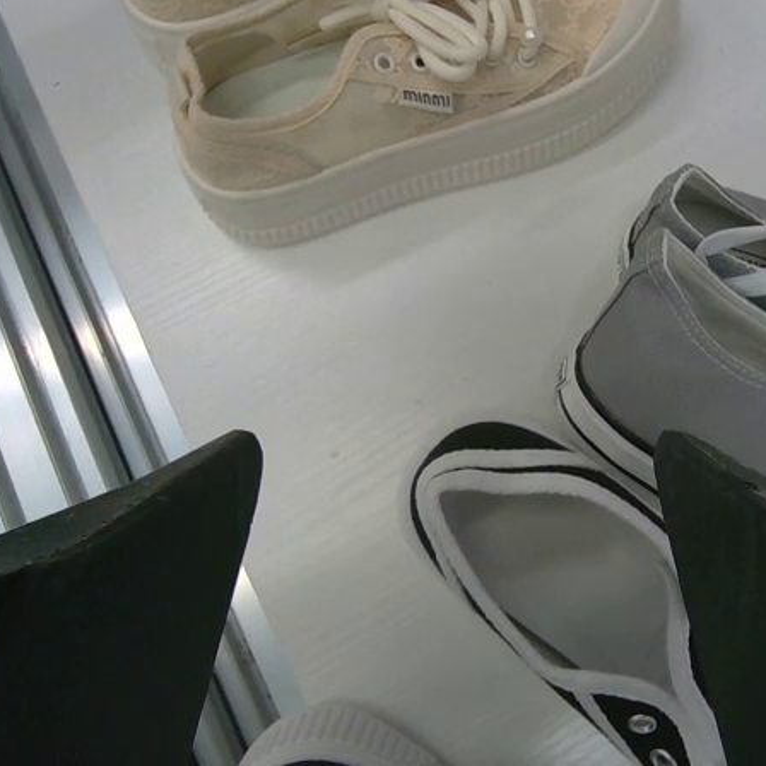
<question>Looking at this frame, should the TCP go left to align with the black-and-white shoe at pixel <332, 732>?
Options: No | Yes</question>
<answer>Yes</answer>
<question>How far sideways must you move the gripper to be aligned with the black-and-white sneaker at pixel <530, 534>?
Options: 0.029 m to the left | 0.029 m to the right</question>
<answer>0.029 m to the right</answer>
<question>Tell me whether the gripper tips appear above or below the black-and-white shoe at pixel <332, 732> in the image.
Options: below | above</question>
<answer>above</answer>
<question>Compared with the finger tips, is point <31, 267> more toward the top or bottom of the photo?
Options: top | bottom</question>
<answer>top</answer>
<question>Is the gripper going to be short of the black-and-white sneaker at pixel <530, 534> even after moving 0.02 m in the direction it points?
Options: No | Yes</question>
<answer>Yes</answer>
